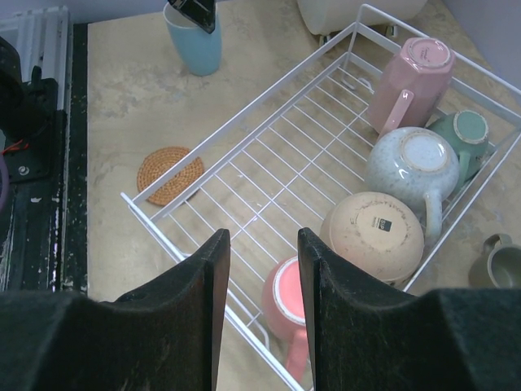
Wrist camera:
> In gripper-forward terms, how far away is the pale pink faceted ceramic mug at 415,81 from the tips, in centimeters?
Approx. 24.7 centimeters.
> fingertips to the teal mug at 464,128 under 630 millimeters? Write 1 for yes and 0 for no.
1
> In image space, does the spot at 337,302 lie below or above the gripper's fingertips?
Below.
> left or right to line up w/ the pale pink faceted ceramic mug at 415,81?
Right.
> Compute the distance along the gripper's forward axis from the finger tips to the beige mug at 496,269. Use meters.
Approx. 0.096 meters.
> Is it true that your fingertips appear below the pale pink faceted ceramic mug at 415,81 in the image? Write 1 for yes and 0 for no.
1.
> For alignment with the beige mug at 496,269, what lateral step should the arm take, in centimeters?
Right by 28.7 centimeters.
